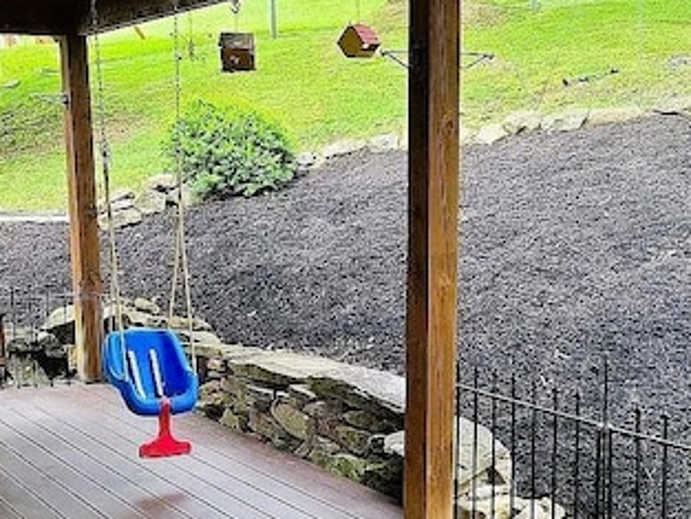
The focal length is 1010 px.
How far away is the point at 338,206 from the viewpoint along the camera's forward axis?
8027mm

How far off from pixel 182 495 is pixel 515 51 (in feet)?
25.2

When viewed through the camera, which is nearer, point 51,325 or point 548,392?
point 548,392

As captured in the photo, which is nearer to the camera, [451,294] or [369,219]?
[451,294]

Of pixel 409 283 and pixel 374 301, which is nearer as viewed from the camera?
pixel 409 283

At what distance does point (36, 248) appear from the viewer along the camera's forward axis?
8.90 metres

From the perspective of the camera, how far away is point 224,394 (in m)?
5.37

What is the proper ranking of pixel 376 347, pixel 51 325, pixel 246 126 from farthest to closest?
pixel 246 126, pixel 51 325, pixel 376 347

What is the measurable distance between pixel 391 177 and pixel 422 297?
15.6 feet

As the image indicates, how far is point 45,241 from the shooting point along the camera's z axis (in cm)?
904

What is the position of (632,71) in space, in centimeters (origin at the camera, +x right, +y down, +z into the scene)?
(257, -166, 925)

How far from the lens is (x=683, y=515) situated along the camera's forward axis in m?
4.10

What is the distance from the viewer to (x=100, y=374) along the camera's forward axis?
6507 millimetres

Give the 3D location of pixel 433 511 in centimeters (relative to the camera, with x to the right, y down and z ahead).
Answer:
(32, 92, 364)

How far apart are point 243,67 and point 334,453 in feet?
5.77

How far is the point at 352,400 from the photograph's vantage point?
14.4ft

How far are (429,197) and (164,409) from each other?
1604 millimetres

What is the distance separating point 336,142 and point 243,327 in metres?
3.34

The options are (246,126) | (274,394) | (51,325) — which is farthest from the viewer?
(246,126)

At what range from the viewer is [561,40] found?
10.7 m

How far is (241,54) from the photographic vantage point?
4540mm

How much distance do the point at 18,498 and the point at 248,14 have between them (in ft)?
39.3

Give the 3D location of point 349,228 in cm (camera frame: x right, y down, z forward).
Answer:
(3, -22, 757)
